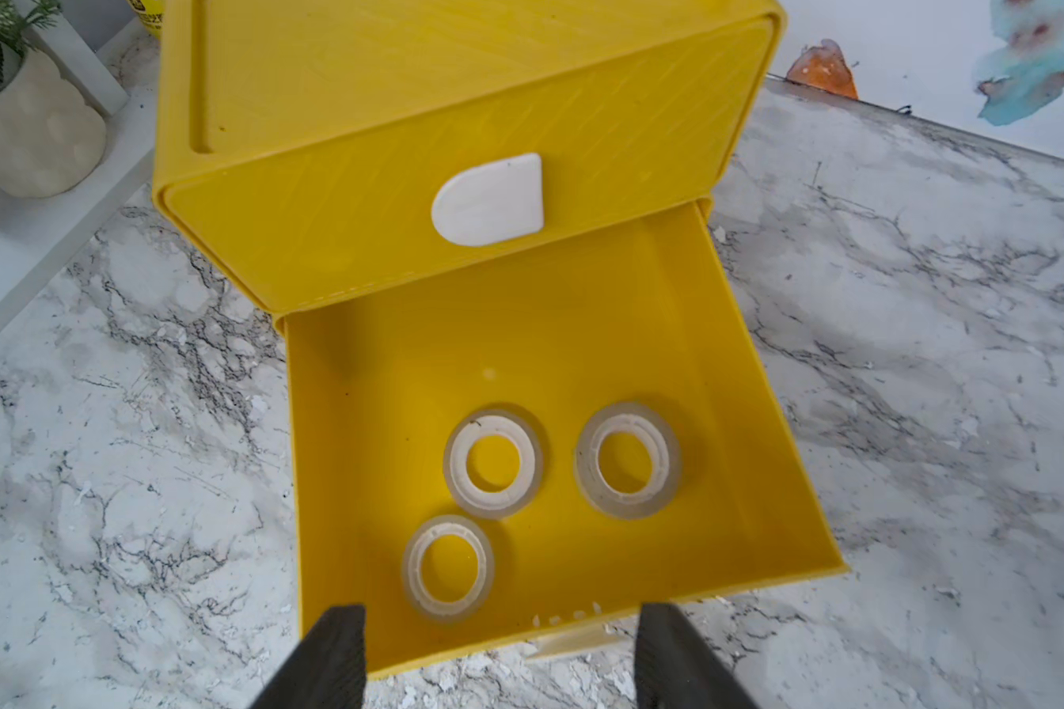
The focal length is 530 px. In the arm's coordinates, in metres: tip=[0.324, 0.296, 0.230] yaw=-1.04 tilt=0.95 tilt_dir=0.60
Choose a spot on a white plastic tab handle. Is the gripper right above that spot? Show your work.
White plastic tab handle: pixel (489, 204)
Where the gripper would land: (527, 641)
Offset right in the picture ≈ -0.002 m
Offset up in the picture ≈ 0.118 m
Picture right, in the arm's axes = (cos(yaw), sin(yaw)) = (cos(-1.04), sin(-1.04)) = (0.506, -0.862)
Picture up, in the arm's axes = (-sin(yaw), cos(yaw)) = (0.862, 0.506)
Move = offset right × picture right + offset up × picture up = -0.002 × (0.506, -0.862) + 0.118 × (0.862, 0.506) = (0.101, 0.061) m
Target = tip + move = (0.324, 0.296) + (0.101, 0.061) = (0.425, 0.357) m
Distance to move = √(0.101² + 0.061²) = 0.118 m
Lined up (within 0.02 m)? 0.118 ≥ 0.02, so no
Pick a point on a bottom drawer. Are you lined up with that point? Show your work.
Bottom drawer: pixel (573, 326)
Where the gripper would land: (527, 641)
Offset right in the picture ≈ 0.030 m
Offset up in the picture ≈ 0.134 m
Picture right, in the arm's axes = (cos(yaw), sin(yaw)) = (cos(-1.04), sin(-1.04)) = (0.506, -0.862)
Picture up, in the arm's axes = (-sin(yaw), cos(yaw)) = (0.862, 0.506)
Move = offset right × picture right + offset up × picture up = 0.030 × (0.506, -0.862) + 0.134 × (0.862, 0.506) = (0.131, 0.042) m
Target = tip + move = (0.324, 0.296) + (0.131, 0.042) = (0.455, 0.338) m
Distance to move = √(0.131² + 0.042²) = 0.138 m
Lined up (within 0.02 m)? 0.138 ≥ 0.02, so no
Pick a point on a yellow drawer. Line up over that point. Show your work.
Yellow drawer: pixel (420, 22)
Where the gripper would land: (527, 641)
Offset right in the picture ≈ -0.021 m
Offset up in the picture ≈ 0.156 m
Picture right, in the arm's axes = (cos(yaw), sin(yaw)) = (cos(-1.04), sin(-1.04)) = (0.506, -0.862)
Picture up, in the arm's axes = (-sin(yaw), cos(yaw)) = (0.862, 0.506)
Move = offset right × picture right + offset up × picture up = -0.021 × (0.506, -0.862) + 0.156 × (0.862, 0.506) = (0.124, 0.097) m
Target = tip + move = (0.324, 0.296) + (0.124, 0.097) = (0.448, 0.393) m
Distance to move = √(0.124² + 0.097²) = 0.157 m
Already lined up (within 0.02 m)? 0.157 ≥ 0.02, so no
